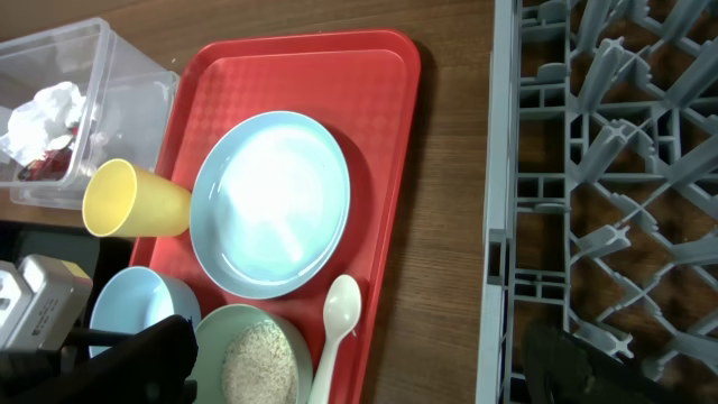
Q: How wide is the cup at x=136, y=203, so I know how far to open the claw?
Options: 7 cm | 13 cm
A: 7 cm
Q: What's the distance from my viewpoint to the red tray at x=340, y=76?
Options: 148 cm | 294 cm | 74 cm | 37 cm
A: 37 cm
